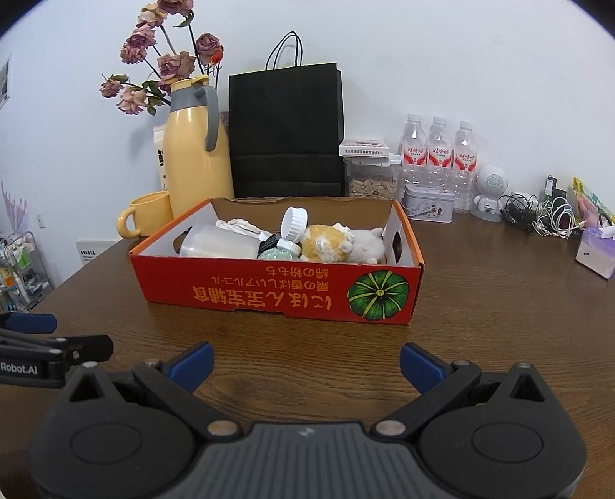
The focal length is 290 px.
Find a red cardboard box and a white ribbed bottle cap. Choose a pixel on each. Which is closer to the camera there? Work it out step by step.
Red cardboard box: pixel (327, 291), depth ≈ 27.4 cm
White ribbed bottle cap: pixel (295, 217), depth ≈ 30.7 cm
Compare the depths: 27.4 < 30.7
Answer: red cardboard box
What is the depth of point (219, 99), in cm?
63.0
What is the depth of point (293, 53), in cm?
54.1
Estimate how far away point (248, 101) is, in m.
0.539
